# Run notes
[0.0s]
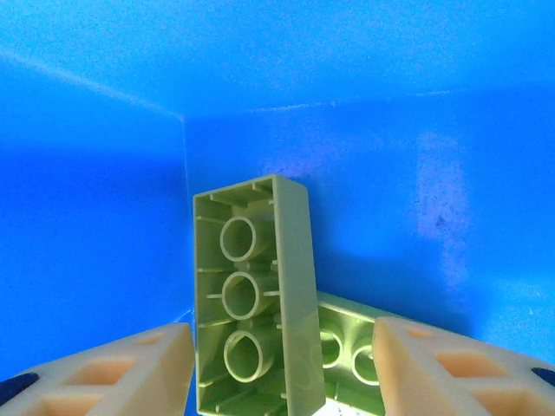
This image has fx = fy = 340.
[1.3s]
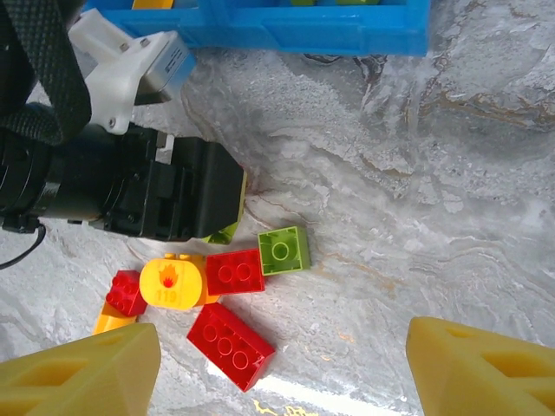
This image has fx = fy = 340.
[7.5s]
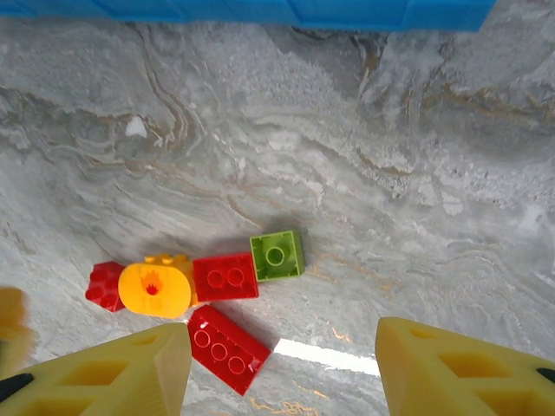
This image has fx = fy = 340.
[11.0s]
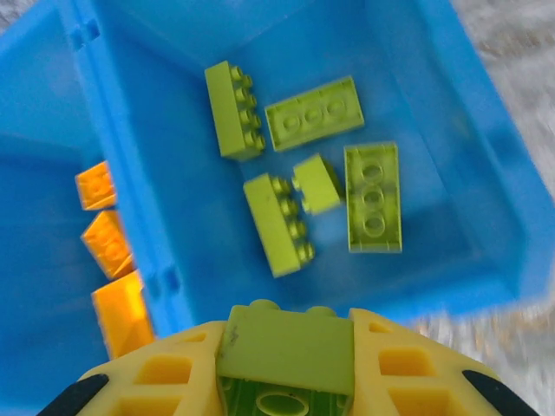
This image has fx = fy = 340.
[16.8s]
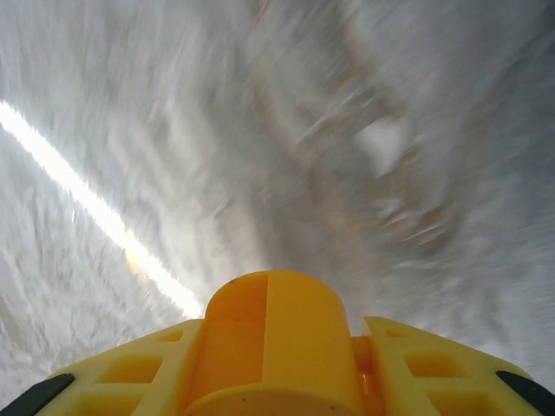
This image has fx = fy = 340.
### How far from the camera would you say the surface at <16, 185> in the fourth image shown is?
10.0 in

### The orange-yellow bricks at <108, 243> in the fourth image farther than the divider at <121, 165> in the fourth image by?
4.5 in

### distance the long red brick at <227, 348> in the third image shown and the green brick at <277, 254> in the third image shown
3.1 in

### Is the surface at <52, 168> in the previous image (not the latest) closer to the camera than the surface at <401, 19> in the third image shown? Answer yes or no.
no

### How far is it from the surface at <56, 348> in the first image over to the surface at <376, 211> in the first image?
4.1 in

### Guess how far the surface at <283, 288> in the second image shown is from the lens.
10.4 in

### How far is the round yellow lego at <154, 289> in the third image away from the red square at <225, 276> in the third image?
2.2 in

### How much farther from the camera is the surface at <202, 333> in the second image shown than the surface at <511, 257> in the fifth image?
4.0 in

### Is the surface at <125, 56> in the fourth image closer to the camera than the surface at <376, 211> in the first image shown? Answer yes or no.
no

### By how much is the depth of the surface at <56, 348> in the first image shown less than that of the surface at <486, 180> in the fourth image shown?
1.2 in

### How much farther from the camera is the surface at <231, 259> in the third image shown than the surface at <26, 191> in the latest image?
4.6 in

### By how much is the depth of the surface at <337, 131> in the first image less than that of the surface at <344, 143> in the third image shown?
5.1 in

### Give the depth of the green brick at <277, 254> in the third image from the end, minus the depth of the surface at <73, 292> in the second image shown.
-4.6 in

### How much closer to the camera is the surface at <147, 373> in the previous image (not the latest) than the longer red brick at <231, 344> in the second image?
7.2 in

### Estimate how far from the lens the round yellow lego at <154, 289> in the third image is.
9.8 in

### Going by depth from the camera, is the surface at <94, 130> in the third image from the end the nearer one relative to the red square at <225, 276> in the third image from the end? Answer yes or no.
no

